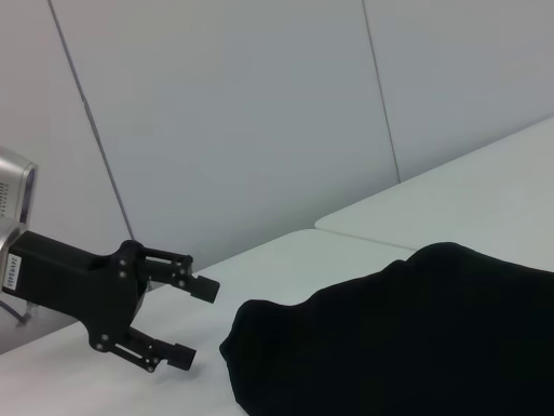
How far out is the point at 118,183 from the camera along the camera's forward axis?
81.7 cm

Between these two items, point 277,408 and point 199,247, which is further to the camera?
point 199,247

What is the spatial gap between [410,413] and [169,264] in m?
0.213

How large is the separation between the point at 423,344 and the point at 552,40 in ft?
2.514

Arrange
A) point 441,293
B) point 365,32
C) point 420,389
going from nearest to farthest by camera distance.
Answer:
point 420,389
point 441,293
point 365,32

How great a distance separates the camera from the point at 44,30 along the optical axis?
0.759 m

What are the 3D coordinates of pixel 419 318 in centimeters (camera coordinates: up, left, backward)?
(-8.8, -11.4, -51.8)

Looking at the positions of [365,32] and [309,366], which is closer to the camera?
[309,366]

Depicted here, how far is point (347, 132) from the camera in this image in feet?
3.075

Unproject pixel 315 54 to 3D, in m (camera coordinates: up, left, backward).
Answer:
(0.210, -0.053, -0.901)

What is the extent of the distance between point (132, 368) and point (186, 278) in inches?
4.91

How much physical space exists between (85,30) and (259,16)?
0.220 meters

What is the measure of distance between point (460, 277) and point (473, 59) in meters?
0.538

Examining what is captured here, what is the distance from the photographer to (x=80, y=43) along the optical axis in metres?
0.777

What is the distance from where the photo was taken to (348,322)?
0.532 meters

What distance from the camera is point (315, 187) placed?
929 millimetres

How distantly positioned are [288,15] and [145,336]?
51.9 centimetres

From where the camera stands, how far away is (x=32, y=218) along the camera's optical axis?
2.558ft

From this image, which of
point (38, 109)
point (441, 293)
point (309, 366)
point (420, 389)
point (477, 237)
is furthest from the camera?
point (38, 109)

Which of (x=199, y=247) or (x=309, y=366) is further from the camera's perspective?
(x=199, y=247)

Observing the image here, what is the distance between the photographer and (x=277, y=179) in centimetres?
90.2

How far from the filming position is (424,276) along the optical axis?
58.8 centimetres

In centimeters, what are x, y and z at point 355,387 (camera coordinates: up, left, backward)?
(-12.3, -5.4, -44.5)
